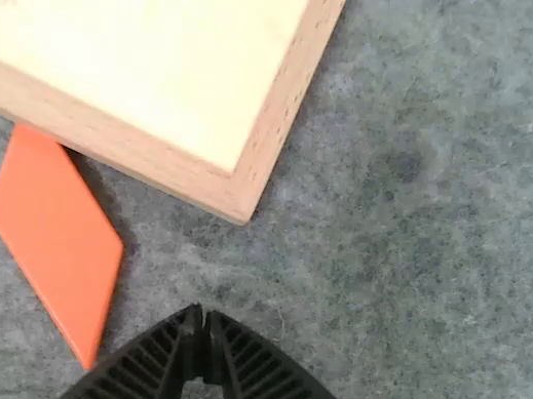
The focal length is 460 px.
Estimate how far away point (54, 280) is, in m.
0.123
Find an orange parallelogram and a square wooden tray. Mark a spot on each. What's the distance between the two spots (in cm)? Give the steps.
Orange parallelogram: at (56, 241), depth: about 12.3 cm
Square wooden tray: at (109, 138), depth: about 13.3 cm
Difference across the image: about 3.2 cm
Depth difference = 13.3 - 12.3 = 1.0 cm
Straight-line distance = sqrt(difference across the image^2 + depth difference^2) = sqrt(3.2^2 + 1.0^2) = 3.4 cm
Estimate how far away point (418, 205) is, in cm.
15.1
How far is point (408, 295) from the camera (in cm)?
14.7
